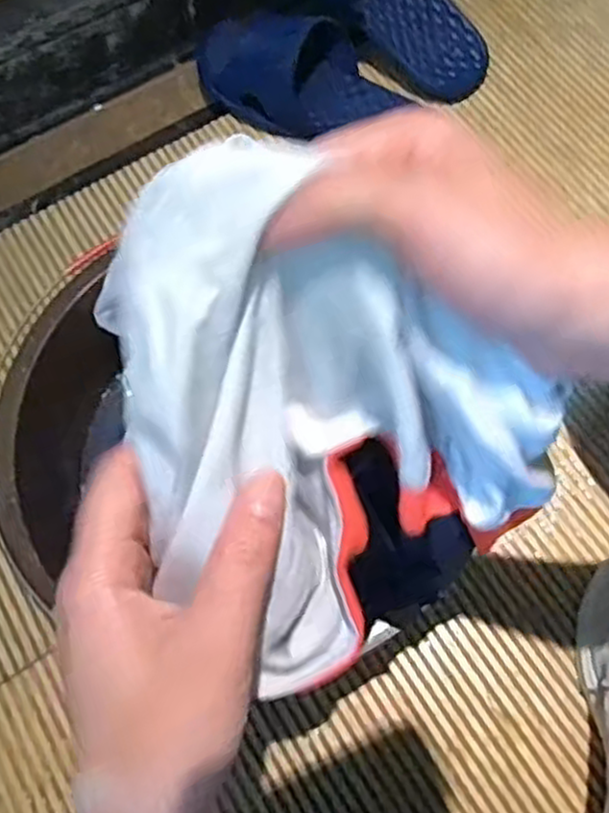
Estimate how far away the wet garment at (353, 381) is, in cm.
24.8
